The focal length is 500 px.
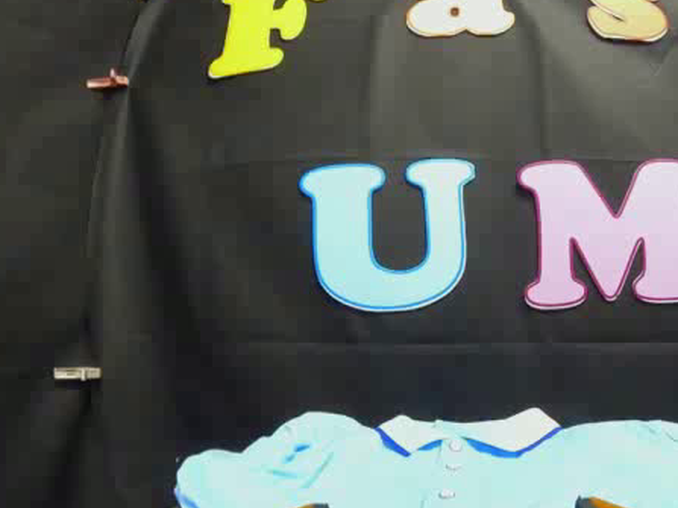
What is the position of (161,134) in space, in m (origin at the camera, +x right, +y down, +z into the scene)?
(-0.417, -0.316, 1.067)

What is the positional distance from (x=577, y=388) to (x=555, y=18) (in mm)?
894

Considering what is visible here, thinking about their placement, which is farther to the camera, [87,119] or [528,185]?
[87,119]

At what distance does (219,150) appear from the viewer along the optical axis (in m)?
1.026

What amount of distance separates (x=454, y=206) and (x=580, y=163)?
264mm

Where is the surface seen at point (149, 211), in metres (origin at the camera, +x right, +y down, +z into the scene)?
(-0.418, -0.112, 1.032)

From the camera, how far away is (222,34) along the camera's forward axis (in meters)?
1.079

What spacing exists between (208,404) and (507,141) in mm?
840

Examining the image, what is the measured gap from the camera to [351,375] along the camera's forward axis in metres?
0.900

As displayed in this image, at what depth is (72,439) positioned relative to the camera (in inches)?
33.90

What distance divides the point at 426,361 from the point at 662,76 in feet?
2.753

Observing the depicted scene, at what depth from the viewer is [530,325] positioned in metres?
0.836

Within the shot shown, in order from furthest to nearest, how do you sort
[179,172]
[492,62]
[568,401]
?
[179,172] > [492,62] > [568,401]

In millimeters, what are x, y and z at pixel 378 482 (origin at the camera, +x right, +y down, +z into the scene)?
(20, 171, 294)

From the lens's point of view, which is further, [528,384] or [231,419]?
[231,419]

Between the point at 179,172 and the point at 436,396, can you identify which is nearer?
the point at 436,396

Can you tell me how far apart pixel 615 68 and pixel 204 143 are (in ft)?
2.894

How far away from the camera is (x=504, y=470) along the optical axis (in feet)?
0.944

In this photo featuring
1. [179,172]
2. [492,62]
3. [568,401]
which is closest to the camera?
[568,401]

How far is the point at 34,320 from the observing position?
2.732 ft

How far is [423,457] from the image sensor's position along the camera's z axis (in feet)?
1.090

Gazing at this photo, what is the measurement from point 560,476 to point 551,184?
2.385 ft

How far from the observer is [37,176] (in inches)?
34.17
